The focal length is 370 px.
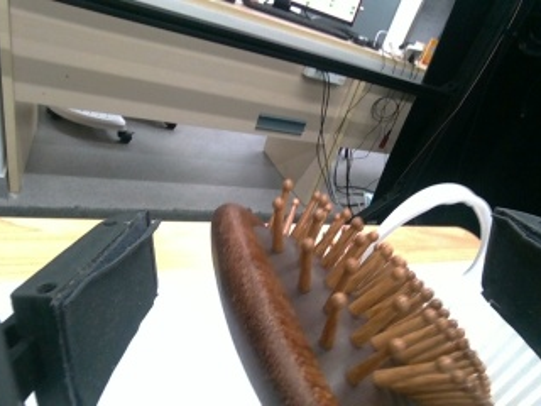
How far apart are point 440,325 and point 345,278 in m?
0.020

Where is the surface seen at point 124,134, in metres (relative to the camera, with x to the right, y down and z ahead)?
(-0.675, -0.317, 1.712)

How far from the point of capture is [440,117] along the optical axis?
4.166 feet

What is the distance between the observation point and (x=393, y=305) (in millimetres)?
68

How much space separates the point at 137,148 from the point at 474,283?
170.1 centimetres

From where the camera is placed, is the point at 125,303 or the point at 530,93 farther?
the point at 530,93

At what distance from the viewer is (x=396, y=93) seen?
153.0 centimetres

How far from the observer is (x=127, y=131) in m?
1.726

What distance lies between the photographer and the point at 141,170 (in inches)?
61.59

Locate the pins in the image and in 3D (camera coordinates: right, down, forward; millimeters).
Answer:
[359,286], at (18, 17, 75)

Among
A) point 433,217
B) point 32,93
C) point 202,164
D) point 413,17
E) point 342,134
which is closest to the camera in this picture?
point 32,93

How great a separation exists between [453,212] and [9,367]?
1525 millimetres

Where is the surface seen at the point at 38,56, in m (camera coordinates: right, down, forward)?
(-0.660, -0.416, 1.052)

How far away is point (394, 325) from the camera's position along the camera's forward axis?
0.222 ft

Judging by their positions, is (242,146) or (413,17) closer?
(242,146)

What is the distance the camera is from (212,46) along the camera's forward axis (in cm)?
117.9

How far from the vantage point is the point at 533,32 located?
3.761 ft

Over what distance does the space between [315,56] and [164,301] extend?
35.25 inches
